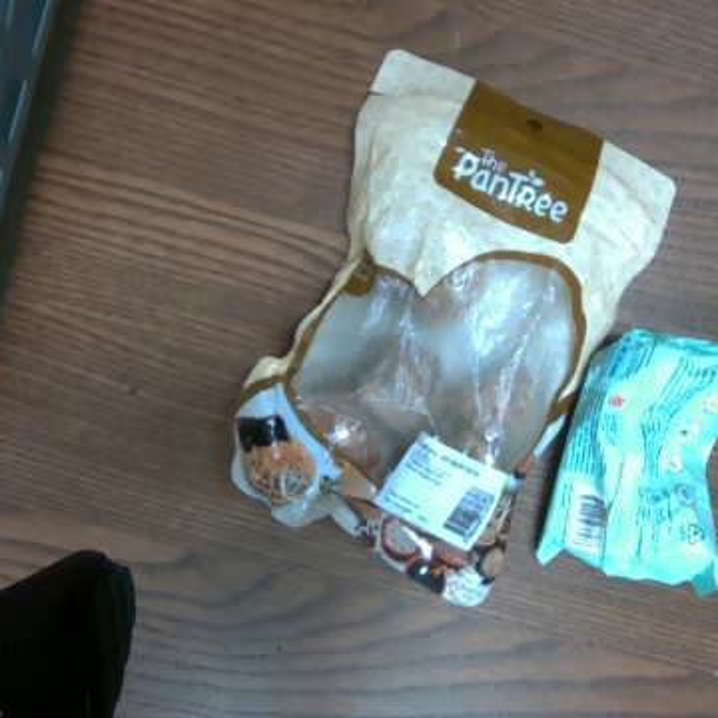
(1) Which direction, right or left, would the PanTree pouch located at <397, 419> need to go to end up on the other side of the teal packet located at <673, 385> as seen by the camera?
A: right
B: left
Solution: A
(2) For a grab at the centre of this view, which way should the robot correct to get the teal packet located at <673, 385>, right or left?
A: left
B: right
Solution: B
